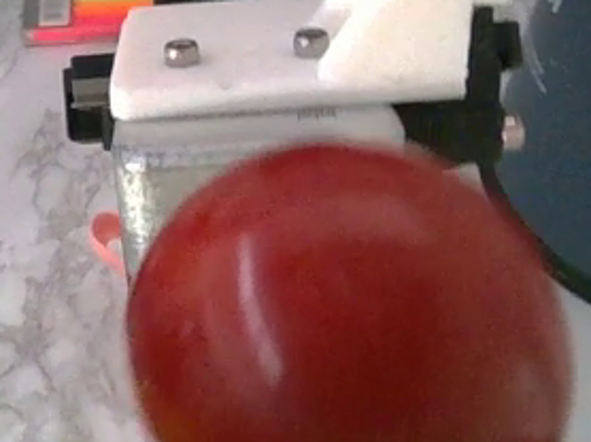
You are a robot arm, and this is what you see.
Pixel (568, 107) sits 45.9 centimetres from the camera.
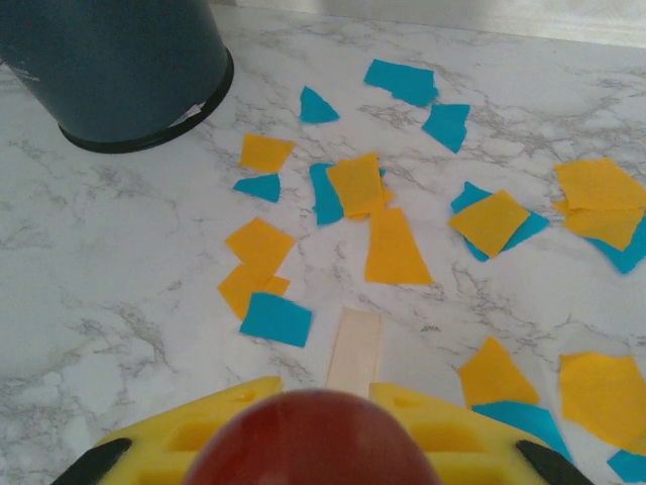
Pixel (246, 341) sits 32.5 centimetres from the camera.
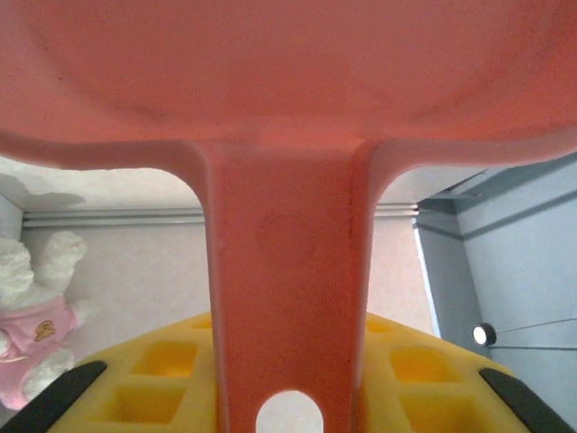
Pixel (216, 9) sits 8.1 centimetres from the camera.
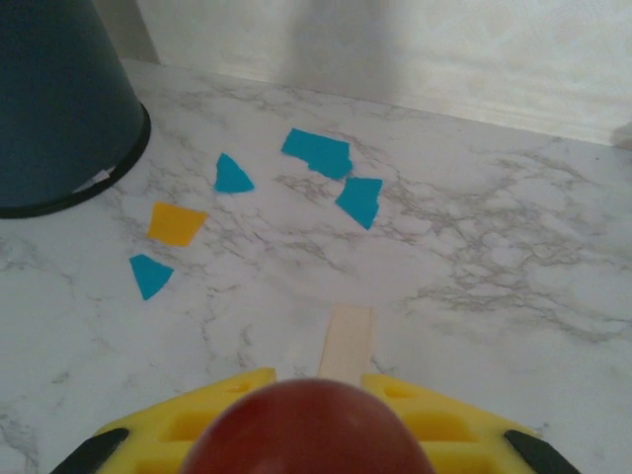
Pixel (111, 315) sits 34.5 centimetres from the camera.
